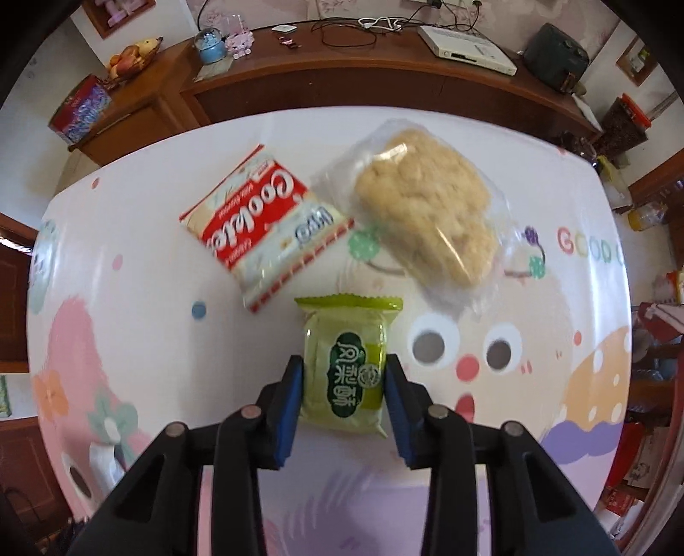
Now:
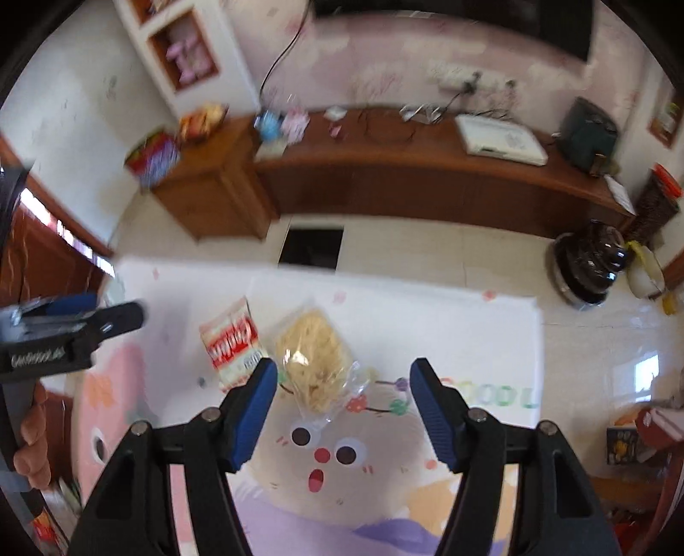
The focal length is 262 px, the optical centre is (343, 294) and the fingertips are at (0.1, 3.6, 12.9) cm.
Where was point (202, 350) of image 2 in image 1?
[193, 248]
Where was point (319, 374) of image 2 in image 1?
[462, 217]
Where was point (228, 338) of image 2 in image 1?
[246, 203]
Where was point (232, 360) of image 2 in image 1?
[264, 237]
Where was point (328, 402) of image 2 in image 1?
[491, 261]
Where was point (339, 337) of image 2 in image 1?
[468, 160]
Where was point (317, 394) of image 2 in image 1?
[474, 249]
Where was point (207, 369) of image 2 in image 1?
[208, 282]
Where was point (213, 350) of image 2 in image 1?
[218, 235]
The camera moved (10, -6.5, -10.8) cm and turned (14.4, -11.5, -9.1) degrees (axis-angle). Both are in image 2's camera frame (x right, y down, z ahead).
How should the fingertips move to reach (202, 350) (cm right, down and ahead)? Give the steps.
In image 1: (193, 248)
Lens distortion: too large to triangulate
Estimated depth ≈ 26.5 cm
Right of the camera ≈ -16.1 cm
Down from the camera ≈ 6.3 cm
From the fingertips = (right, down, depth) - fingertips = (-16.1, 6.3, 26.5) - (0.1, 3.6, 12.9) = (-16.2, 2.7, 13.6) cm
Would closing now pinch that exact spot? no
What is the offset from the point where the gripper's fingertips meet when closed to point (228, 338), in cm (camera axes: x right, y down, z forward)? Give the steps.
In image 1: (246, 203)
Lens distortion: small
Corrected for the turn = (246, 203) rotated by (-14.4, 11.5, 9.1) degrees = (315, 266)
Disparity in x = 315 - 228 = 87 px
Pixels from centre = 315 - 343 = -28 px
Depth = (focal length · move right - pixels from centre · move ahead) / disparity = (262 · 10 - (-28) · (-10.8)) / 87 = (2620 - 302.4) / 87 = 2317.6 / 87 = 26.6 cm
Right of the camera ≈ -12.7 cm
Down from the camera ≈ 4.8 cm
From the fingertips = (right, down, depth) - fingertips = (-12.7, 4.8, 26.6) - (0.1, 3.6, 12.9) = (-12.8, 1.2, 13.7) cm
Would closing now pinch that exact spot? no
